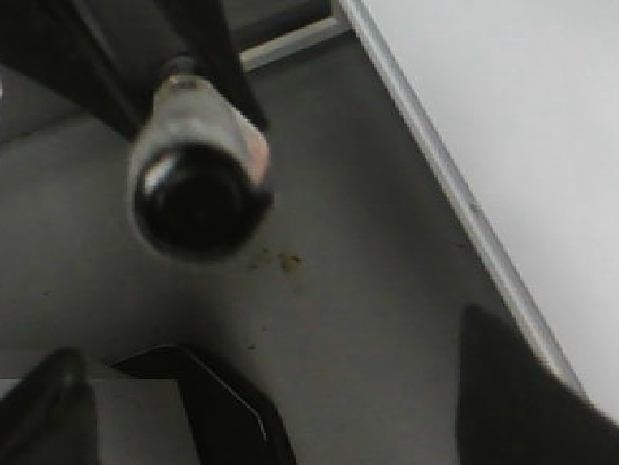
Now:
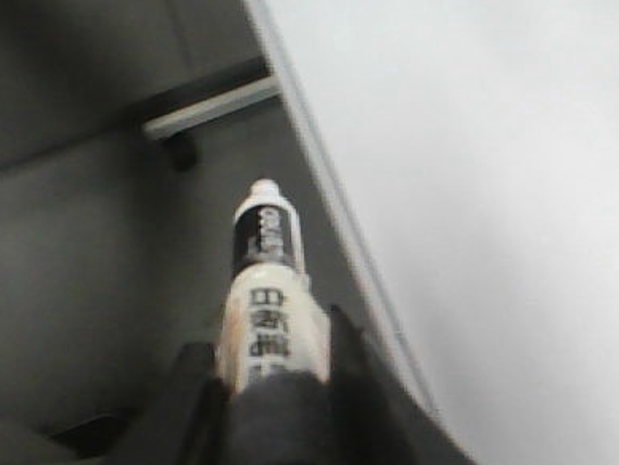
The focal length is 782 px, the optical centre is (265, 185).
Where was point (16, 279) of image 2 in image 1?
[67, 226]
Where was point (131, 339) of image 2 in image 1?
[181, 279]
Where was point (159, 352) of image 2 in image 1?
[209, 290]
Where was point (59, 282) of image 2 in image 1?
[109, 228]
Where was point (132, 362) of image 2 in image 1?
[183, 300]
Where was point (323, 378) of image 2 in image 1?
on the gripper
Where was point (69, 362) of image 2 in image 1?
[122, 302]
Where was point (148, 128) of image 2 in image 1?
hidden
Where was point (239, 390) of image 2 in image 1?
on the gripper
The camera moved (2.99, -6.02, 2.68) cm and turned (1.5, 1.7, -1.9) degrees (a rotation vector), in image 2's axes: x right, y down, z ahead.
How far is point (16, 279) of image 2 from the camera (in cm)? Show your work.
In image 1: (67, 226)
Lens distortion: small
Corrected for the turn = (67, 226) rotated by (-1.5, -1.7, 1.9) degrees = (40, 240)
Shift in y = 240 - 279 = -39 px
Pixels from centre = 240 - 185 = 55 px
Depth = (focal length * move down - pixels from centre * move ahead) / shift = (782 * (-6.02) - 55 * 2.68) / (-39) = (-4707.64 - 147.4) / (-39) = -4855.04 / (-39) = 124.5 cm
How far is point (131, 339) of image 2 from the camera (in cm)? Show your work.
In image 1: (181, 279)
Lens distortion: small
Corrected for the turn = (181, 279) rotated by (-1.5, -1.7, 1.9) degrees = (154, 297)
Shift in y = 297 - 339 = -42 px
Pixels from centre = 297 - 185 = 112 px
Depth = (focal length * move down - pixels from centre * move ahead) / shift = (782 * (-6.02) - 112 * 2.68) / (-42) = (-4707.64 - 300.16) / (-42) = -5007.8 / (-42) = 119.2 cm
